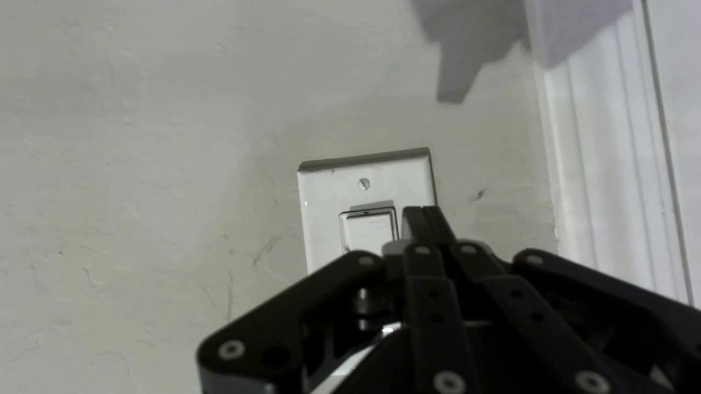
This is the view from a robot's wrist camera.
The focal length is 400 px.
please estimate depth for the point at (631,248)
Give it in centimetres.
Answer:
Approximately 22.5 centimetres.
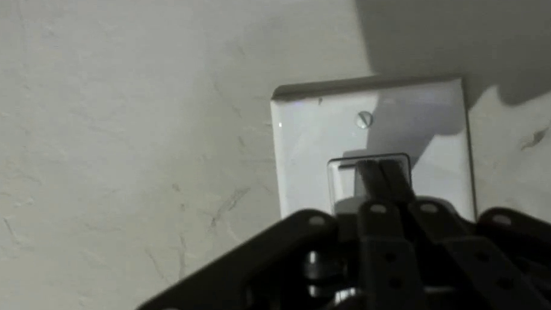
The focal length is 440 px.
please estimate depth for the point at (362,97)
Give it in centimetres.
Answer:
Approximately 18.1 centimetres.
